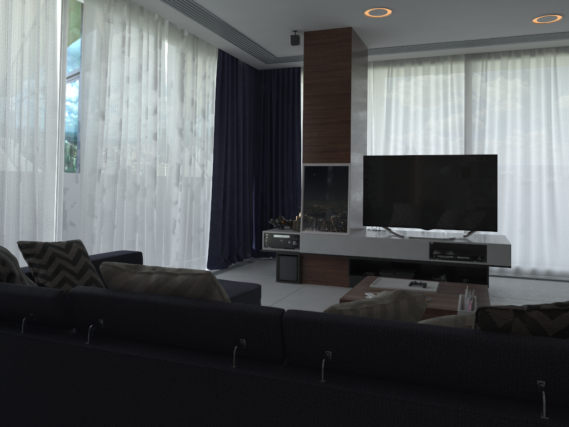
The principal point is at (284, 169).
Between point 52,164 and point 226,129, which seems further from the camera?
point 226,129

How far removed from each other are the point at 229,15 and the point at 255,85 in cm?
218

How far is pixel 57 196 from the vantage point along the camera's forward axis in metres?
3.71

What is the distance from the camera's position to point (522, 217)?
557 cm

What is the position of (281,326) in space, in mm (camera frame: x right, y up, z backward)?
(-8, -472, -1476)

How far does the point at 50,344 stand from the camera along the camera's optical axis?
5.54 ft

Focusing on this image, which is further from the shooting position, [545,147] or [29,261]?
[545,147]

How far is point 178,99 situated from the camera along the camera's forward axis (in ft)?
16.3

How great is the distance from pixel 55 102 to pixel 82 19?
0.90m

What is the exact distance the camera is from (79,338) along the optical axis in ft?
5.60

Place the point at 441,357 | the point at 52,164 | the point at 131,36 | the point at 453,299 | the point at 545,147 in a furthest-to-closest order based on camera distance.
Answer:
the point at 545,147
the point at 131,36
the point at 52,164
the point at 453,299
the point at 441,357

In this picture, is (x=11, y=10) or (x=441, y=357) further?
(x=11, y=10)

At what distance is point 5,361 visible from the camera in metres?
1.76

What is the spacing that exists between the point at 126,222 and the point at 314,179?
1823 millimetres

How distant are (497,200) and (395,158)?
99 cm

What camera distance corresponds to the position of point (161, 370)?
1522 millimetres

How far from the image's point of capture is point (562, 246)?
5422mm

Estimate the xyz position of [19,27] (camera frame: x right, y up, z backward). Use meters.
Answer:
(-1.79, 0.96, -3.31)

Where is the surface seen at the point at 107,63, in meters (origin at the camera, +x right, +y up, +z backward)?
(-1.42, 0.85, -3.94)

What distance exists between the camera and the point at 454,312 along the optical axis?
2.57 meters

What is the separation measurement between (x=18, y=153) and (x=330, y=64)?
9.57ft

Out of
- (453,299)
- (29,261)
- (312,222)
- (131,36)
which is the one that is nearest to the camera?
(29,261)

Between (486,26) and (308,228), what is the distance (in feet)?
8.61
